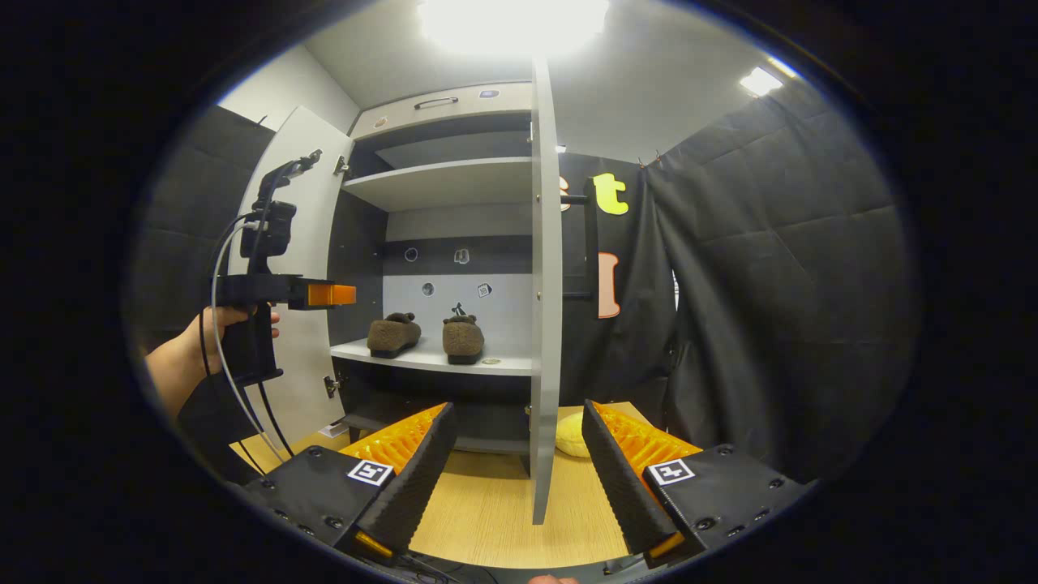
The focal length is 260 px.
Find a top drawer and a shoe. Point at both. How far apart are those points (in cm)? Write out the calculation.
Top drawer: at (456, 106), depth ≈ 45.7 cm
Shoe: at (463, 335), depth ≈ 47.3 cm
Offset across the image ≈ 61.8 cm
Depth offset = 47.3 − 45.7 = 1.6 cm
Distance = √(offset across the image² + depth offset²) = √(61.8² + 1.6²) = 61.8 cm
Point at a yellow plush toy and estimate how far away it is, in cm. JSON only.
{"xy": [571, 444], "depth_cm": 52.7}
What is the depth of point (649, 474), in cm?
6.1
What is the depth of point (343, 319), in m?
0.534
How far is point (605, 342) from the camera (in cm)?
106.9
